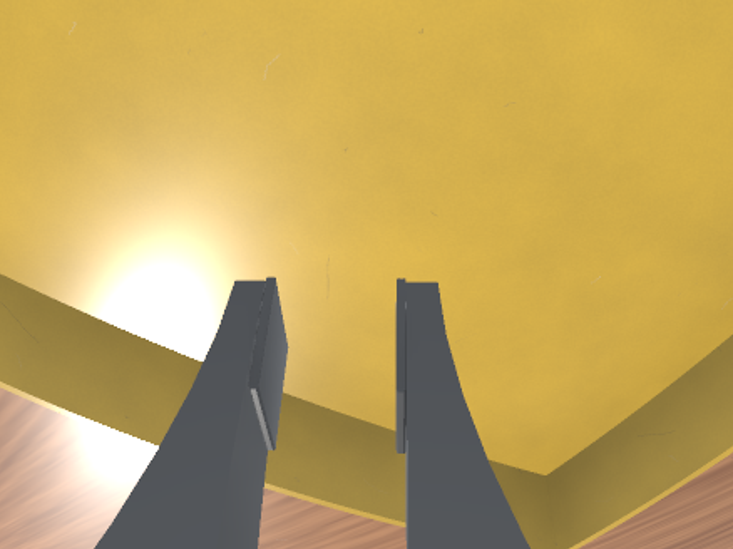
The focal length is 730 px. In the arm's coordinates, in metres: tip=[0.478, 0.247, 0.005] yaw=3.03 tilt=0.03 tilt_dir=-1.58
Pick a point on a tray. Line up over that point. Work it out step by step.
Tray: at (372, 92)
Spot straight below the gripper: (360, 87)
Error right in the image ≈ 0.003 m
Error up in the image ≈ -0.001 m
Image right, in the arm's axes = (cos(yaw), sin(yaw)) = (cos(3.03), sin(3.03)) = (-0.994, 0.111)
Image up, in the arm's axes = (-sin(yaw), cos(yaw)) = (-0.111, -0.994)
Move = error right × image right + error up × image up = 0.003 × (-0.994, 0.111) + (-0.001) × (-0.111, -0.994) = (-0.003, 0.001) m
New position = tip + move = (0.478, 0.247) + (-0.003, 0.001) = (0.475, 0.248) m
Length of the move = √((-0.003)² + 0.001²) = 0.003 m
Already lined up (within 0.02 m)? 0.003 < 0.02, so yes
